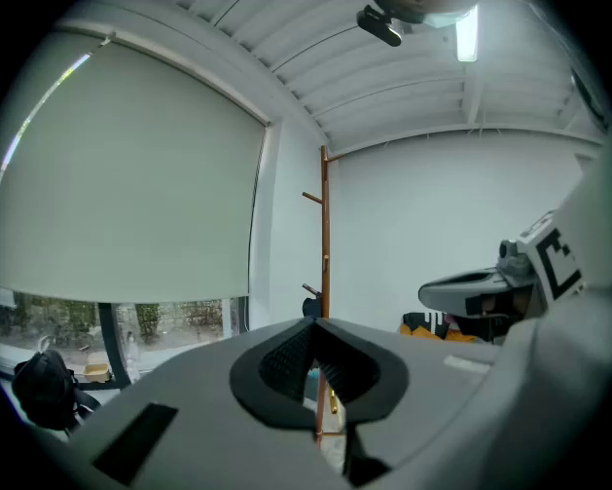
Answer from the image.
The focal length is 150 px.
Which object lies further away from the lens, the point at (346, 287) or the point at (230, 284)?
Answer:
The point at (346, 287)
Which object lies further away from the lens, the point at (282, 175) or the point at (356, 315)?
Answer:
The point at (356, 315)
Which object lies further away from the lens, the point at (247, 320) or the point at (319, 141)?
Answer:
The point at (319, 141)
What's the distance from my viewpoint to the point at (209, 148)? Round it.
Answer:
Around 85 cm
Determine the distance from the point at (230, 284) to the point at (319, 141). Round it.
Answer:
Around 200 cm
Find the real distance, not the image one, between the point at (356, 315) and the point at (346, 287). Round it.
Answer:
Around 36 cm
